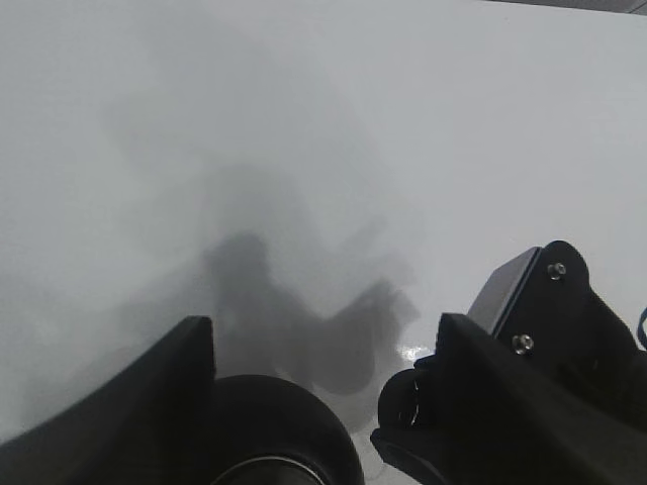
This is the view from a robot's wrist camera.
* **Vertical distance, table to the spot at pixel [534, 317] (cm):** 21
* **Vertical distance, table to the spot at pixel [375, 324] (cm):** 0
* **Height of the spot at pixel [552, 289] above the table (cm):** 21
